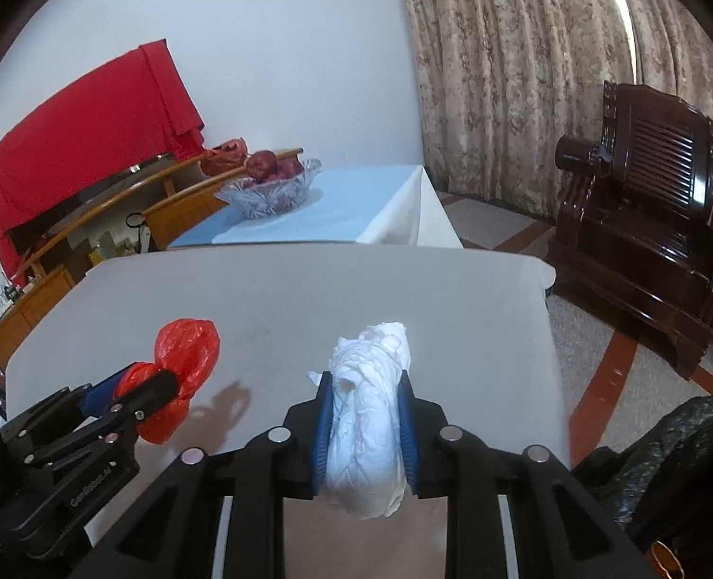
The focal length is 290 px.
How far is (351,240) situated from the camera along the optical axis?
45.0 cm

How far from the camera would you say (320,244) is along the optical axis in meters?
0.458

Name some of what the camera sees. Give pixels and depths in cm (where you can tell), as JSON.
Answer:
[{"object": "red bag", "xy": [183, 355], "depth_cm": 14.8}, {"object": "black trash bag", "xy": [672, 465]}]

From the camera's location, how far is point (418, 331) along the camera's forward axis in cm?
26.2

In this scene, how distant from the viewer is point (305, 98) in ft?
5.225

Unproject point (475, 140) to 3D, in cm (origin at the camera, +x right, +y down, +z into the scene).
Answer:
(84.9, -109.4, 179.1)

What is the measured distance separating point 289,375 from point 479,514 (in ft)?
0.723

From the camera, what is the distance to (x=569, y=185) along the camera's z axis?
83.4 centimetres

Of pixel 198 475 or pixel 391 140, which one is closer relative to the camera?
pixel 198 475

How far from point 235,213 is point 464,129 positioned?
5.967 ft

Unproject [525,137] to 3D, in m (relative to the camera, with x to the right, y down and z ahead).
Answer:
(1.070, -0.994, 1.454)

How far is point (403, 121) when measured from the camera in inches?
82.69

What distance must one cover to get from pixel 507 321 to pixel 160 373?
0.283 meters

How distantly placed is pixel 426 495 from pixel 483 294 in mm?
262

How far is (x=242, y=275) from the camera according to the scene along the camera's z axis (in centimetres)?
42.0

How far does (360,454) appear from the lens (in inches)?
3.35

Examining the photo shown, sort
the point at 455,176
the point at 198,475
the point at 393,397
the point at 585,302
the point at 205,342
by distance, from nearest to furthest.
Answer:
the point at 198,475 < the point at 393,397 < the point at 205,342 < the point at 585,302 < the point at 455,176

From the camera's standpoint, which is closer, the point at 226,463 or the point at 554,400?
the point at 226,463
